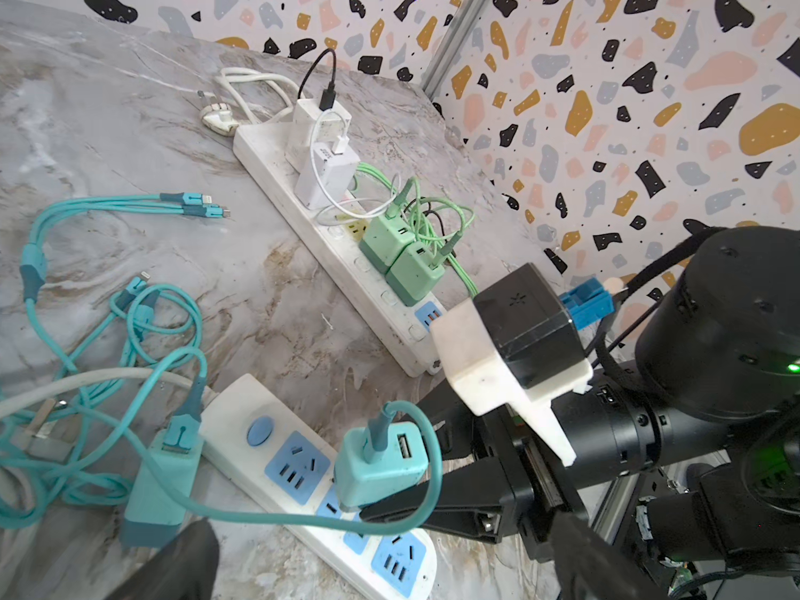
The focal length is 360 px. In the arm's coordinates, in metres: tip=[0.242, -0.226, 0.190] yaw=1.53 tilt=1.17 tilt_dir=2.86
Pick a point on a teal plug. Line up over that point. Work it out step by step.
Teal plug: pixel (379, 462)
Spot straight below the gripper: (247, 582)
Error right in the image ≈ 0.027 m
Error up in the image ≈ 0.038 m
Image right, in the arm's axes = (cos(yaw), sin(yaw)) = (cos(1.53), sin(1.53)) = (0.041, 0.999)
Image up, in the arm's axes = (-sin(yaw), cos(yaw)) = (-0.999, 0.041)
Move = error right * image right + error up * image up = 0.027 * (0.041, 0.999) + 0.038 * (-0.999, 0.041) = (-0.037, 0.029) m
Goal = tip + move = (0.242, -0.226) + (-0.037, 0.029) = (0.205, -0.197) m
Distance to move = sqrt((-0.037)^2 + 0.029^2) = 0.047 m
Already lined up (within 0.02 m)? 0.047 >= 0.02, so no
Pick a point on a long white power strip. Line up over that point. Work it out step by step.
Long white power strip: pixel (268, 160)
Spot straight below the gripper: (247, 582)
Error right in the image ≈ -0.062 m (as if seen from straight overhead; perspective puts the point's pixel right of the landing spot)
Error up in the image ≈ 0.330 m
Image right, in the arm's axes = (cos(yaw), sin(yaw)) = (cos(1.53), sin(1.53)) = (0.041, 0.999)
Image up, in the arm's axes = (-sin(yaw), cos(yaw)) = (-0.999, 0.041)
Move = error right * image right + error up * image up = -0.062 * (0.041, 0.999) + 0.330 * (-0.999, 0.041) = (-0.332, -0.048) m
Goal = tip + move = (0.242, -0.226) + (-0.332, -0.048) = (-0.090, -0.274) m
Distance to move = sqrt((-0.332)^2 + (-0.048)^2) = 0.335 m
Already lined up (within 0.02 m)? 0.335 >= 0.02, so no
